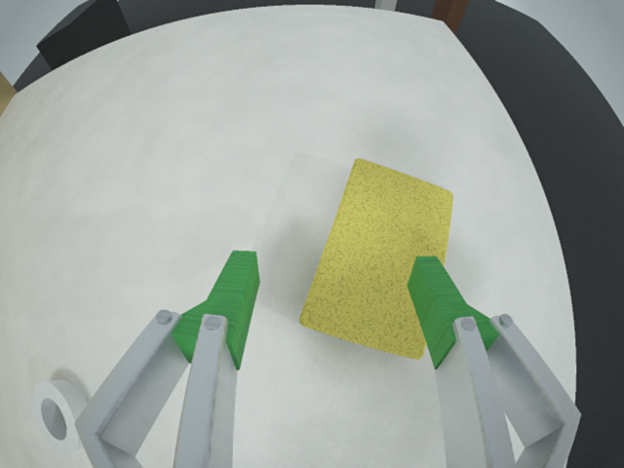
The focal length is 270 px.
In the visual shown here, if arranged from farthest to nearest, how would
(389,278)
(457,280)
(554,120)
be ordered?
1. (554,120)
2. (457,280)
3. (389,278)

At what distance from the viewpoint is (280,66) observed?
21.8 cm

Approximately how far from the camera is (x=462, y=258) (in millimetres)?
157

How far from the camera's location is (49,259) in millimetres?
147

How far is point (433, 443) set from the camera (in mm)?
116

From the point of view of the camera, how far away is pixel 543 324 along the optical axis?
14.0 centimetres

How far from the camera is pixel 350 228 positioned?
0.136 m

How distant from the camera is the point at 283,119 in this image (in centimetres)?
19.2

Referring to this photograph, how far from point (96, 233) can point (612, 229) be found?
2.561 meters

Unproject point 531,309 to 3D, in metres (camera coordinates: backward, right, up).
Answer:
(-0.144, 0.160, -0.055)

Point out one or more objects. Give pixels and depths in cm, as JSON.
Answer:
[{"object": "sponge", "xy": [377, 259], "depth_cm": 13.0}]

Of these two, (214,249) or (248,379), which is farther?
(214,249)

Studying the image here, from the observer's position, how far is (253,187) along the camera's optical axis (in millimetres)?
171

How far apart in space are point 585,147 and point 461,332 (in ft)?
8.914

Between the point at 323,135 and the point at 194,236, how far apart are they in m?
0.114

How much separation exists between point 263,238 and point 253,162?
2.23 inches

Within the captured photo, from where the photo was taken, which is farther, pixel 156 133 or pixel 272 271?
pixel 156 133

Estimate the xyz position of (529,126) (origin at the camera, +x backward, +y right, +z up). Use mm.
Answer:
(-1324, 1511, 747)
